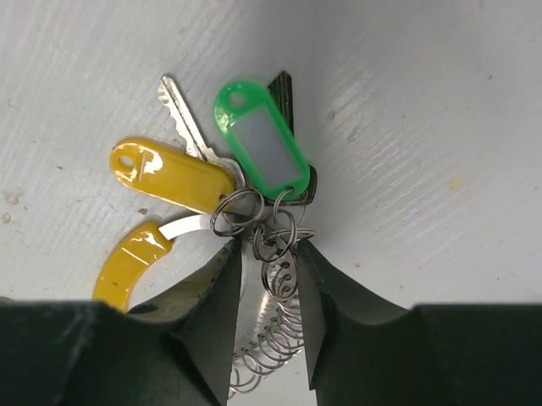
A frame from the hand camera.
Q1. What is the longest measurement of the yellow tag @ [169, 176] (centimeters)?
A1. 4.6

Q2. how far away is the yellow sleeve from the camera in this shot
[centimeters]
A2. 15.2

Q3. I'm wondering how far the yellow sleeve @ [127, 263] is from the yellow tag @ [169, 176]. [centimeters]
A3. 5.4

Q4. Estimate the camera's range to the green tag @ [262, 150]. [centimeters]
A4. 12.2

